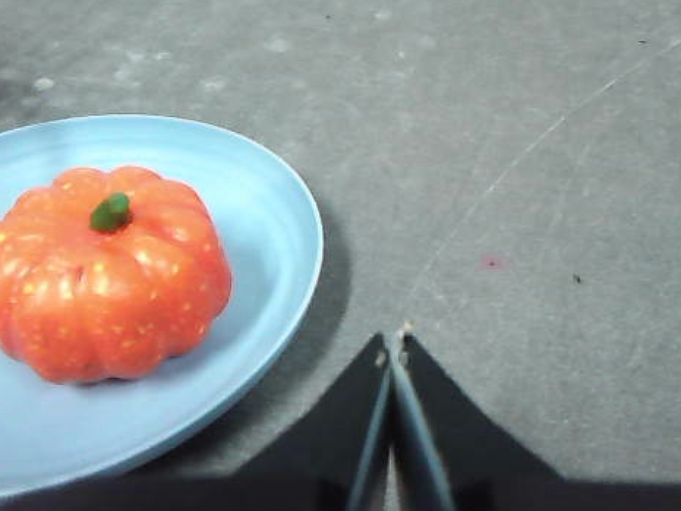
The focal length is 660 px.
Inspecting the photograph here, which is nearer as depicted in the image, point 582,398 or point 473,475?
point 473,475

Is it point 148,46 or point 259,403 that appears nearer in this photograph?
point 259,403

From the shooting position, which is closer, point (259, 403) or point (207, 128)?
point (259, 403)

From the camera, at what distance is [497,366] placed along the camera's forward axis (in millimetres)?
248

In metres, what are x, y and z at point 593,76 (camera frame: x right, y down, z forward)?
(0.160, -0.113, 0.403)

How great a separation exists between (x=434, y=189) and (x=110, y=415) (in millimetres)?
177

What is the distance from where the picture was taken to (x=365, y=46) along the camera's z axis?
0.443m

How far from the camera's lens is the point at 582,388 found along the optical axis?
0.786 feet

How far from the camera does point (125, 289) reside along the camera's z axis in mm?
212

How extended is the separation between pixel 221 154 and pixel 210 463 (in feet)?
0.501

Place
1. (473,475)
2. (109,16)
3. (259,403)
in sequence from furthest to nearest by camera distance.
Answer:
1. (109,16)
2. (259,403)
3. (473,475)

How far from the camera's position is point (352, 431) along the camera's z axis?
0.091 metres

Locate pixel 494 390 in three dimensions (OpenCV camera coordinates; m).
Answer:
(0.056, 0.049, 0.241)

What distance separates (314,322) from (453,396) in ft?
0.559

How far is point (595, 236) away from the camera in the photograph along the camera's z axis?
297 millimetres

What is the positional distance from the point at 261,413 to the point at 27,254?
93 mm

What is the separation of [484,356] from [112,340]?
5.19 inches

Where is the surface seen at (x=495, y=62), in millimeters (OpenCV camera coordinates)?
(101, -127, 421)

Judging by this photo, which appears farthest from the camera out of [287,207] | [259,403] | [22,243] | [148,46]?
[148,46]

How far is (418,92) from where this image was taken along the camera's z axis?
0.395 meters

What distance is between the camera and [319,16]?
478mm

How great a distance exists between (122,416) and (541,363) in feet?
0.498

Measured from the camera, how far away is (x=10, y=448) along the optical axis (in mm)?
230
